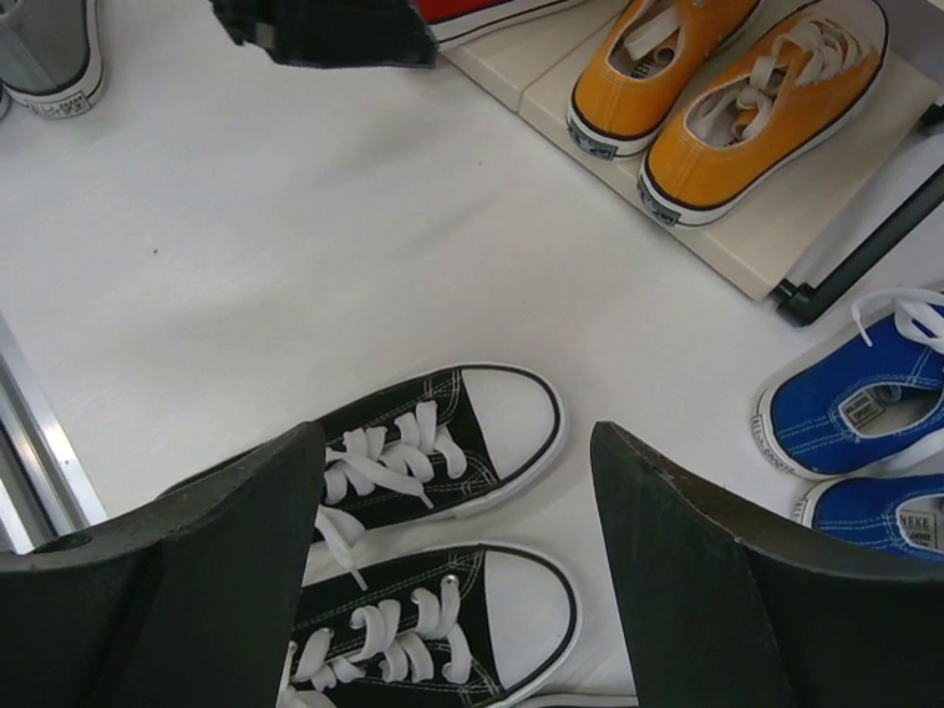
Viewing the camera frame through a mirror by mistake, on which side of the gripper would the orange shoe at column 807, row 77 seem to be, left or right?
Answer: Left
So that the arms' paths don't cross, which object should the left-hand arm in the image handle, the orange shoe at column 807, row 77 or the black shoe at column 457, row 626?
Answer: The black shoe
